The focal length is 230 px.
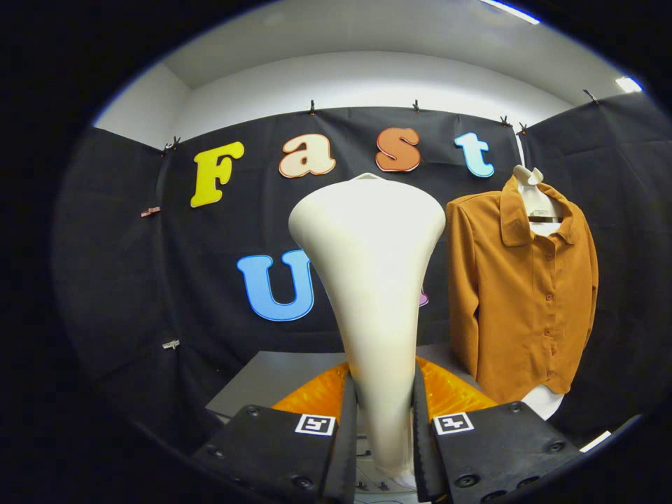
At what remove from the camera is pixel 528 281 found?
0.967ft

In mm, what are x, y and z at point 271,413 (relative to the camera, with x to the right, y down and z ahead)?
(-30, 70, 65)

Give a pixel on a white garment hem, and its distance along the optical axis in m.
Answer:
[543,400], 0.234 m

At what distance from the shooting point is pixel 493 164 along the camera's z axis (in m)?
0.78

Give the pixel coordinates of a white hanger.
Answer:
(533, 192)

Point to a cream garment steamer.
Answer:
[370, 280]

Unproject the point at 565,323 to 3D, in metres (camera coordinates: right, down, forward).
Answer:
(0.447, 0.164, 0.262)

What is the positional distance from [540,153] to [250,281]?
1.54m

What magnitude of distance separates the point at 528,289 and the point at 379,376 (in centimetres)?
37.4

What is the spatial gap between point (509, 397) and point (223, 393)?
1.956 feet

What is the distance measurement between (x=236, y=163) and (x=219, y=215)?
259mm

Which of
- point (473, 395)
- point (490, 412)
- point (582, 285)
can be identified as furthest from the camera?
point (582, 285)

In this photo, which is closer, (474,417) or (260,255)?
(474,417)

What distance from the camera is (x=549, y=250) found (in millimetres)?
277

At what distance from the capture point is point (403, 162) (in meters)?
0.82

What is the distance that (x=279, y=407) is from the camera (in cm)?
7.7

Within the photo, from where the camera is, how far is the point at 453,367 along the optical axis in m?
0.35

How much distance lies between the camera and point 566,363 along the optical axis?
242 millimetres

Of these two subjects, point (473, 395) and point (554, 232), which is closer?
point (473, 395)

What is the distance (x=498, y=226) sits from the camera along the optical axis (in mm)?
309

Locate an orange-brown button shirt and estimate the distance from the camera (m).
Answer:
(521, 294), 0.297 m
